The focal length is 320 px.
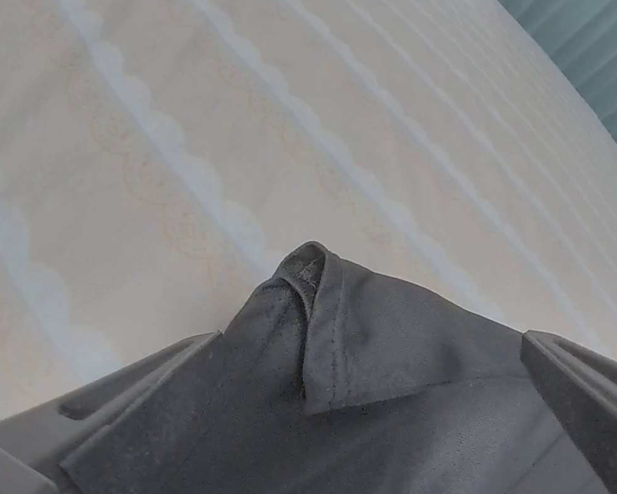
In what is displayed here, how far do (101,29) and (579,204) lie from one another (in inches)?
19.75

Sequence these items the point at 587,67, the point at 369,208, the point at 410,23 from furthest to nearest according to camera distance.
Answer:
the point at 587,67, the point at 410,23, the point at 369,208

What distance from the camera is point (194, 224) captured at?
13.3cm

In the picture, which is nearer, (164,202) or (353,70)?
(164,202)

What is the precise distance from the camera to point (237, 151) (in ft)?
0.500

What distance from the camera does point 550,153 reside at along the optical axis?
1.099 ft

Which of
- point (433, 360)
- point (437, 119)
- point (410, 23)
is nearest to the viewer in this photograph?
point (433, 360)

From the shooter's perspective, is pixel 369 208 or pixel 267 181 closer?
pixel 267 181

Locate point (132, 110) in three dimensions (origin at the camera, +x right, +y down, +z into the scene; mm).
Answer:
(-85, -60, 136)

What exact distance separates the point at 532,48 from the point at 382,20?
27.78 inches

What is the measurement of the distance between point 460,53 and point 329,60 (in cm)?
23.8

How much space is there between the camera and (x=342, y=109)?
0.193 meters

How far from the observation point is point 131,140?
0.432 feet

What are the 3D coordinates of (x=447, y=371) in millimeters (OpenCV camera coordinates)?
(62, 60, 140)

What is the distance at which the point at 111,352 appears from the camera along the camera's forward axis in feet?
0.349

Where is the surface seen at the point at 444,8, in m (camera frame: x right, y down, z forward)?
(0.203, -0.369, 0.384)

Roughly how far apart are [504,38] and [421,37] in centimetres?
38.5

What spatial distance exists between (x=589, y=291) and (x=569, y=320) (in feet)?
0.233

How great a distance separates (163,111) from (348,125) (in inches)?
4.23

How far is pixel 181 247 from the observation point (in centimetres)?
12.8

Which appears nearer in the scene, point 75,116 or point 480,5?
point 75,116

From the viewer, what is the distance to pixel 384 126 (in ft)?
0.671

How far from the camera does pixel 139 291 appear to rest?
0.383 feet
